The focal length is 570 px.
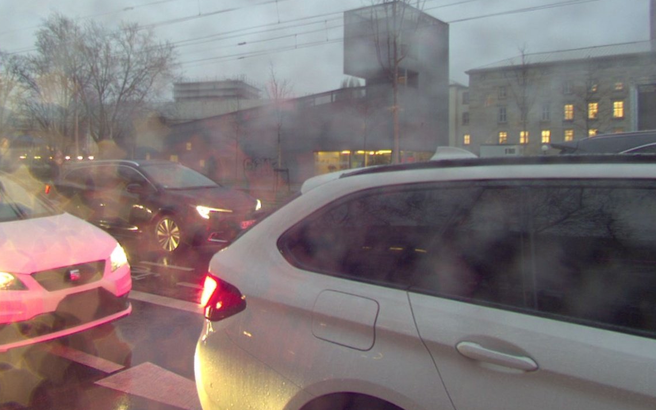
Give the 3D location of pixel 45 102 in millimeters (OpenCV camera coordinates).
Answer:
(-36173, -12593, 68486)

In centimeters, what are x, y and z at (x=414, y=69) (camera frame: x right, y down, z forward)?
(661, -1019, 4547)

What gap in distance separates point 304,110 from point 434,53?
11566 mm

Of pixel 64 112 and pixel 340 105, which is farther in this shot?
pixel 64 112

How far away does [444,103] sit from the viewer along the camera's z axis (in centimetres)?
5011

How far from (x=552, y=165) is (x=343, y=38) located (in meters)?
45.2

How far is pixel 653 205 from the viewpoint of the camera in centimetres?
189

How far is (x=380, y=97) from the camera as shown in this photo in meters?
43.8

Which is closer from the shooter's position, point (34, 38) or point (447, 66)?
point (447, 66)

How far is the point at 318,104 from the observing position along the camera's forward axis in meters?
46.8

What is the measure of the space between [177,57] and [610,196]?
7747 centimetres

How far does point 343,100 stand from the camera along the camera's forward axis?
150 ft

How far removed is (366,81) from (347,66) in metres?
3.47

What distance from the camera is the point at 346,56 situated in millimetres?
45224

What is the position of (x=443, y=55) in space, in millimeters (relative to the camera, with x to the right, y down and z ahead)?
(9621, -12335, 49973)

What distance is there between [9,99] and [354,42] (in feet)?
131

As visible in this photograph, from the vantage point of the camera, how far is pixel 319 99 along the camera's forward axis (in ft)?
154

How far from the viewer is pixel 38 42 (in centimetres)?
7152

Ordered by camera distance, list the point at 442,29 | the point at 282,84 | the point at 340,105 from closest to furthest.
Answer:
the point at 282,84 → the point at 340,105 → the point at 442,29

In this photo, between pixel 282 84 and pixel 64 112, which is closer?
pixel 282 84

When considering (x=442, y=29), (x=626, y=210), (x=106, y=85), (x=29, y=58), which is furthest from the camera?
(x=106, y=85)

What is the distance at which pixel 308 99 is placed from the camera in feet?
156

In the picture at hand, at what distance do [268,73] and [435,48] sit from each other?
26.7 metres
